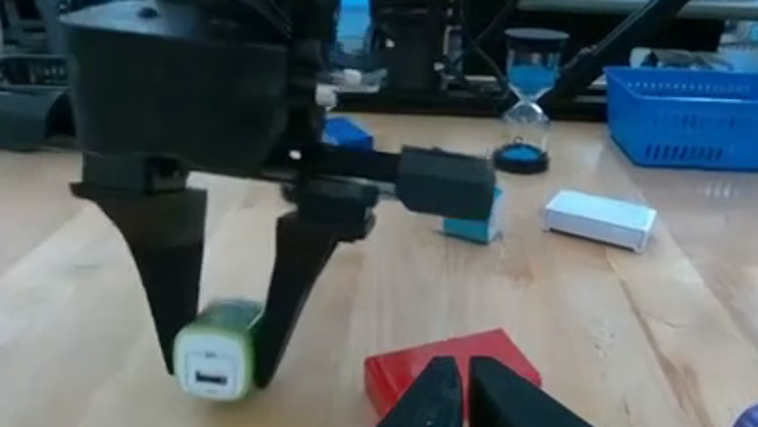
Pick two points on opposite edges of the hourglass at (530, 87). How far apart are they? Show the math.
Physical size ~ 10.1 cm
Edges: (523, 173), (536, 29)
Apparent size = sqrt((536 - 523)**2 + (173 - 29)**2) = 145 px
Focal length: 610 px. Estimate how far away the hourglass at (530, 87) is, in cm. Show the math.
Distance from the camera = focal length * physical size / apparent size = 610 * 10.1 / 145 = 42.5 cm
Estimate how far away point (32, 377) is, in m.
0.25
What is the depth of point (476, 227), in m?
0.35
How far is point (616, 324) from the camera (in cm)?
29.1
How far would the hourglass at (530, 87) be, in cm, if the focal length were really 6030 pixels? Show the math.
Distance from the camera = focal length * physical size / apparent size = 6030 * 10.1 / 145 = 420.0 cm
